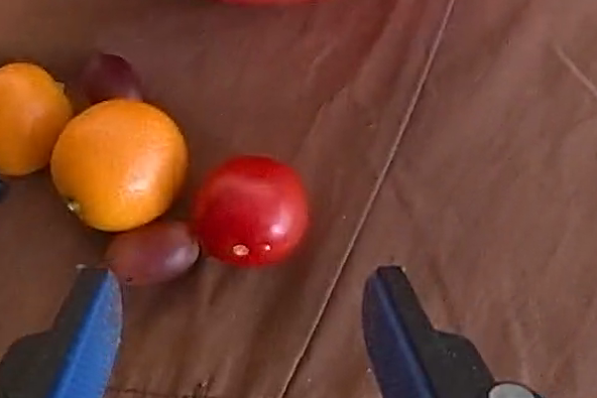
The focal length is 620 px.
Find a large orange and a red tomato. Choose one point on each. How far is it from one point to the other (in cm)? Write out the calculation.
Large orange: pixel (122, 155), depth ≈ 16.4 cm
Red tomato: pixel (250, 210), depth ≈ 15.7 cm
Gap across the image ≈ 3.7 cm
Depth gap = 16.4 - 15.7 = 0.7 cm
Straight-line distance = sqrt(gap across the image^2 + depth gap^2) = sqrt(3.7^2 + 0.7^2) = 3.8 cm
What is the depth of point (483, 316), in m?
0.15
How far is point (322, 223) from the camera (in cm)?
17.6
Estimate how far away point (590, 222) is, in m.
0.16
